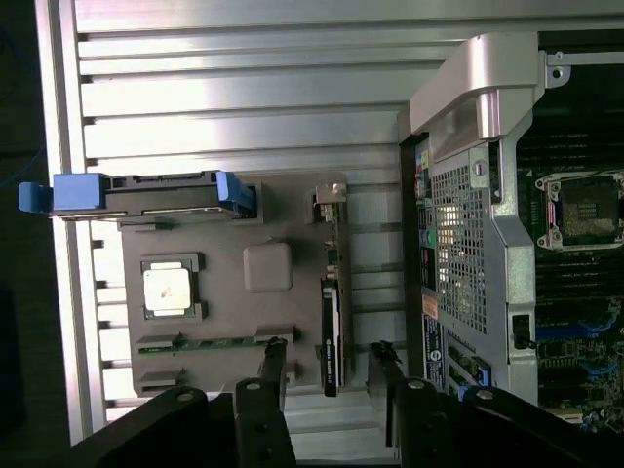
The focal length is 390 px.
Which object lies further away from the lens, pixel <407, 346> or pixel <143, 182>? Pixel <407, 346>.
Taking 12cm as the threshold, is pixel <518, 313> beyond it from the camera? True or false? True.
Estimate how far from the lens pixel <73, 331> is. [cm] ~37.4cm.
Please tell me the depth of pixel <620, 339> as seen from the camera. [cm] ~37.2cm.
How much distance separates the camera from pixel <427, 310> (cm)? ~35.2cm.
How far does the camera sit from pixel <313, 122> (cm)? ~37.5cm.
